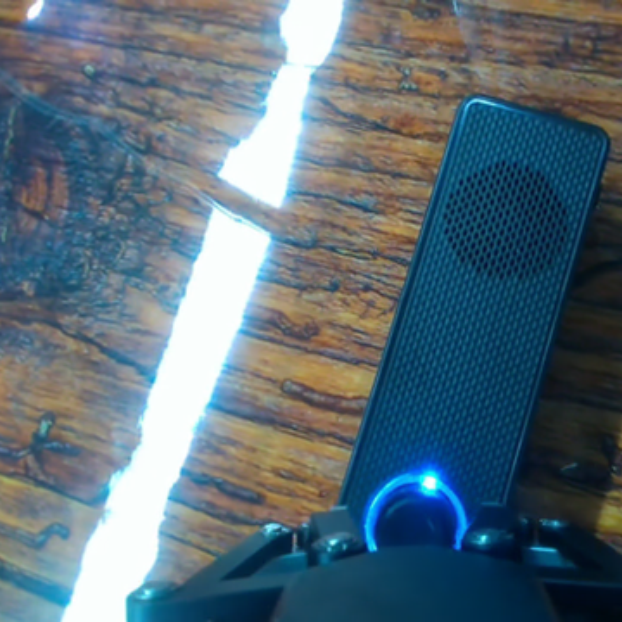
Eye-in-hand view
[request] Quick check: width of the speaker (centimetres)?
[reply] 5.6cm
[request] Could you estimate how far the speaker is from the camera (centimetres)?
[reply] 28.4cm
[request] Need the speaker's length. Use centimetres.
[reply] 14.3cm
